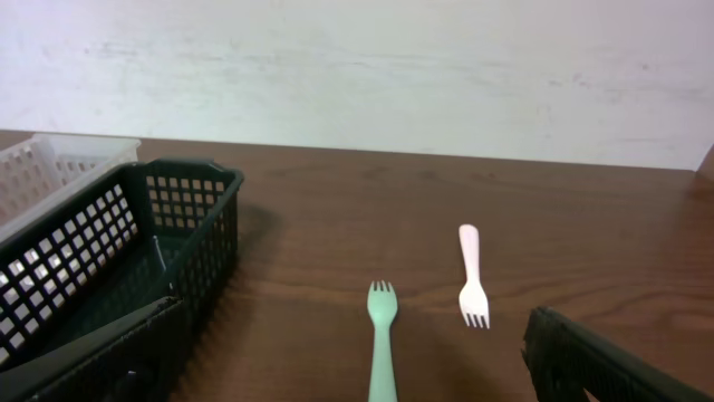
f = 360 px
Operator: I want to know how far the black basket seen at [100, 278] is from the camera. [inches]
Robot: 12.6 inches.
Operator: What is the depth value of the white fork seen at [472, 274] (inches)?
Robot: 14.0 inches.
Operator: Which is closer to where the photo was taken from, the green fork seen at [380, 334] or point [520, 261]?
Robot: The green fork seen at [380, 334].
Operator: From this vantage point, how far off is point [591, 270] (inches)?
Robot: 14.6 inches.
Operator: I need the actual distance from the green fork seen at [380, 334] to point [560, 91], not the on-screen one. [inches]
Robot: 18.8 inches.
